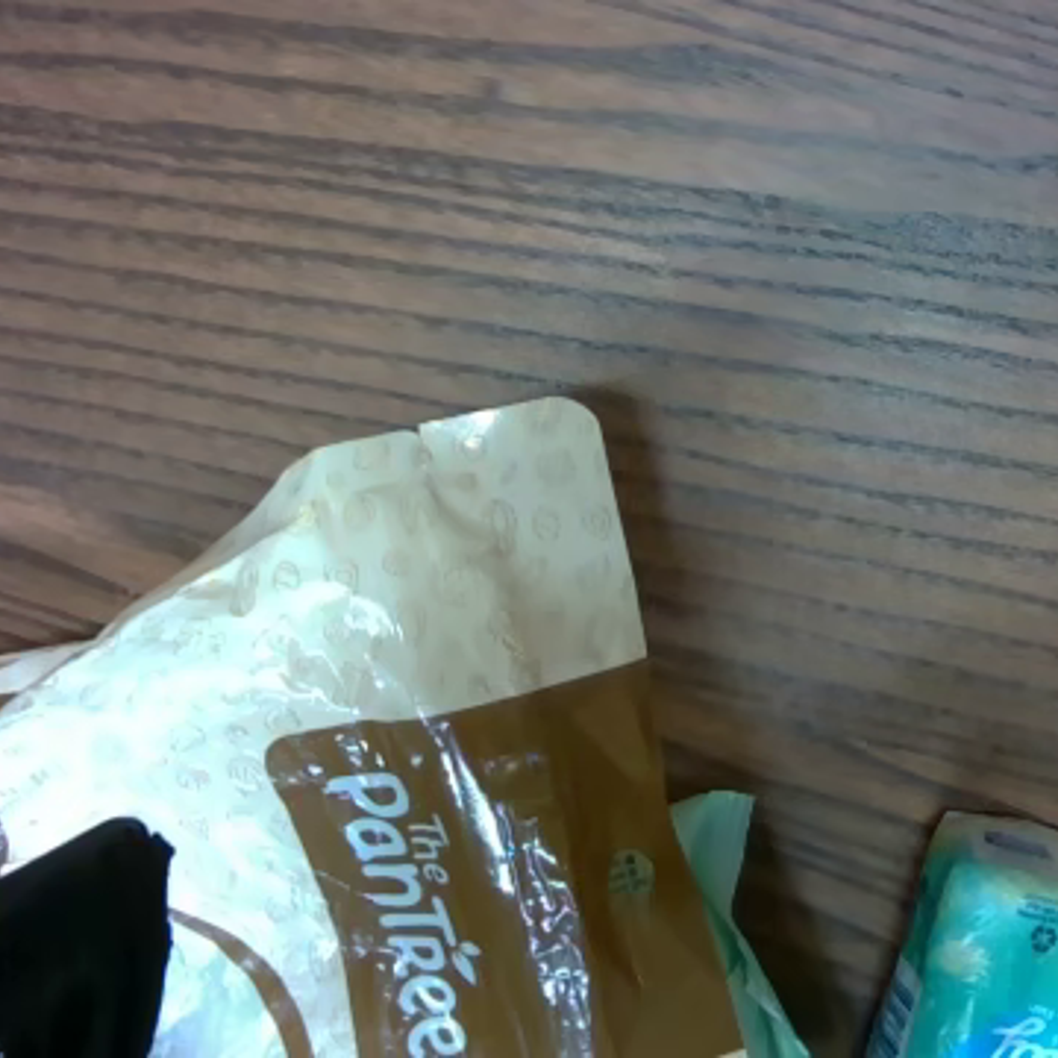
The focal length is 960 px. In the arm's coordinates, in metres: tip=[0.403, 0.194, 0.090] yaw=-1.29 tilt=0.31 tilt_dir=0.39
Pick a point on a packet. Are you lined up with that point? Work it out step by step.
Packet: pixel (1015, 985)
Going straight down, the gripper lands at: (688, 640)
Offset right in the picture ≈ 0.059 m
Offset up in the picture ≈ -0.055 m
Picture right, in the arm's axes = (cos(yaw), sin(yaw)) = (cos(-1.29), sin(-1.29)) = (0.277, -0.961)
Picture up, in the arm's axes = (-sin(yaw), cos(yaw)) = (0.961, 0.277)
Move = offset right × picture right + offset up × picture up = 0.059 × (0.277, -0.961) + (-0.055) × (0.961, 0.277) = (-0.037, -0.072) m
Goal = tip + move = (0.403, 0.194) + (-0.037, -0.072) = (0.366, 0.122) m
Distance to move = √((-0.037)² + (-0.072)²) = 0.081 m
Lined up (within 0.02 m)? 0.081 ≥ 0.02, so no
